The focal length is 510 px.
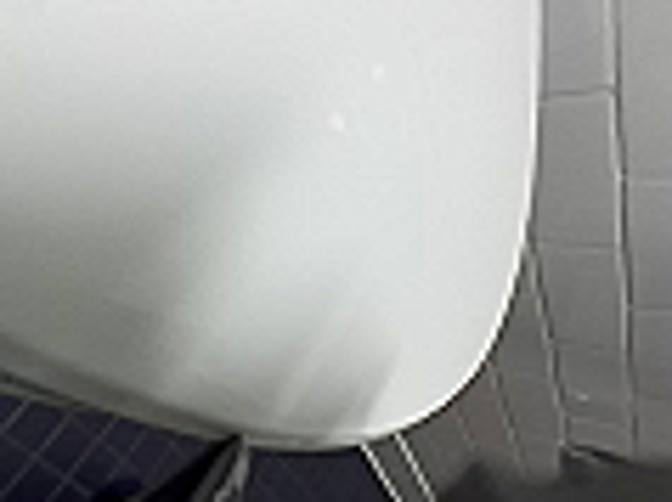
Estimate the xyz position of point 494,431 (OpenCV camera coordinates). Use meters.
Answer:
(0.255, 0.294, 0.827)

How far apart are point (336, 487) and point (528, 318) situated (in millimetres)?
618

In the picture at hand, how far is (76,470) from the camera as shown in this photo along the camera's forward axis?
56.2 centimetres

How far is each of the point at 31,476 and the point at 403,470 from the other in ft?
2.642

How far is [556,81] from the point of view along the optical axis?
0.405 meters

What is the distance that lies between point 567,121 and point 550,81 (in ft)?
0.121

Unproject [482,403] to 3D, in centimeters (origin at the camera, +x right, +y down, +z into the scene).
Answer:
(22.4, 23.4, 78.3)

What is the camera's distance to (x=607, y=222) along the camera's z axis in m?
0.468

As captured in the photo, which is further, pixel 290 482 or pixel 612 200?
pixel 290 482

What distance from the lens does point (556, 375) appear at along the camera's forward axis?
2.140 ft

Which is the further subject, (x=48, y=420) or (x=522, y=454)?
(x=522, y=454)

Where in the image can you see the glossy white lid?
(189,200)

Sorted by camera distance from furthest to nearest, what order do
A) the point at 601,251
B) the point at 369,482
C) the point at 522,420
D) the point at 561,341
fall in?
the point at 369,482, the point at 522,420, the point at 561,341, the point at 601,251

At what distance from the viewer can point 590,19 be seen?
1.208 feet

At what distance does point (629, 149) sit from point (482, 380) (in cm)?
42.0

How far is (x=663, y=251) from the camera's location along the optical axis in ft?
1.517

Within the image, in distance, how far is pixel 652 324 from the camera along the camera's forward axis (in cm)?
52.3

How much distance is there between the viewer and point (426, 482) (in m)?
1.108
